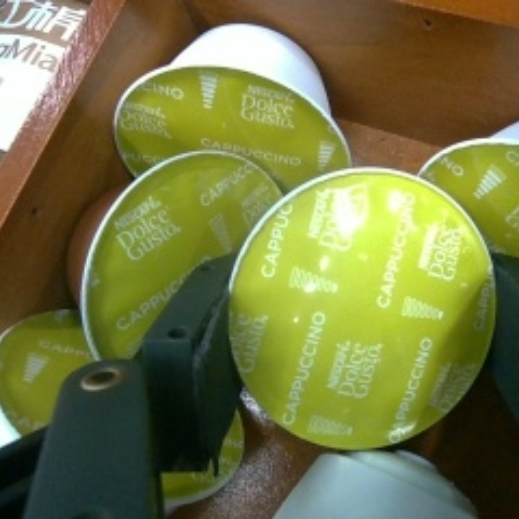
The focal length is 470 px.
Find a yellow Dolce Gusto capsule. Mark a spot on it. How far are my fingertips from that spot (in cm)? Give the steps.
Where the fingertips would meet: at (360, 291), depth ≈ 11.4 cm
Yellow Dolce Gusto capsule: at (362, 282), depth ≈ 7.7 cm
Forward = object depth − fingertip depth = 7.7 − 11.4 = -3.7 cm
Right of the fingertips ≈ -0.3 cm
Down from the fingertips ≈ -0.4 cm
Straight-line distance = √(forward² + right² + down²) = √((-3.7)² + (-0.3)² + (-0.4)²) = 3.7 cm
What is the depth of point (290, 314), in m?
0.078
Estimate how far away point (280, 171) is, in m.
0.106
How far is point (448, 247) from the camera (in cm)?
7.7
